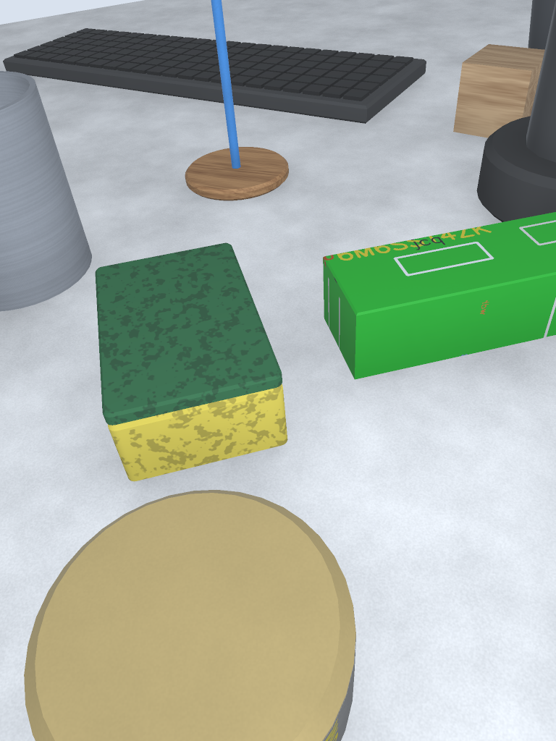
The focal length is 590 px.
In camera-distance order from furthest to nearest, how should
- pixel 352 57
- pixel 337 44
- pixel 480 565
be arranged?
pixel 337 44, pixel 352 57, pixel 480 565

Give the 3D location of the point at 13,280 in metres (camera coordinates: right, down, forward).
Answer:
(-0.138, -0.047, 0.308)

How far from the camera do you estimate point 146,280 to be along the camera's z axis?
26.0 cm

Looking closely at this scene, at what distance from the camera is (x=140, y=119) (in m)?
0.520

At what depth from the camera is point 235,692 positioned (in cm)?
13.7

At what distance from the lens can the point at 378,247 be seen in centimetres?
27.1

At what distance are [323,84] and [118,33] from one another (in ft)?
1.053

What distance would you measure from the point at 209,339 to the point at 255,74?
0.401 m

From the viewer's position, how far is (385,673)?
171mm

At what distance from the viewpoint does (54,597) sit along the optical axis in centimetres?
15.8

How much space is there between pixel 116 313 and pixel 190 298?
31 millimetres

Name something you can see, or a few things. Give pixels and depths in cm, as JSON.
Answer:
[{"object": "sponge", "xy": [185, 362], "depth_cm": 21.8}, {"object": "can", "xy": [195, 629], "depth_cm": 14.9}]

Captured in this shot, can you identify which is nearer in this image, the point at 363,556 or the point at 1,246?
the point at 363,556

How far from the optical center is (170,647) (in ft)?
0.479

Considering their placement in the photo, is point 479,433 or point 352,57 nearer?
point 479,433

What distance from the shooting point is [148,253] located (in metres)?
0.352

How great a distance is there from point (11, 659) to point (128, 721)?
0.067 metres

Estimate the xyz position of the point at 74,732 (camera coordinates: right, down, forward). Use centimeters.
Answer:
(-4.6, 8.2, 13.4)
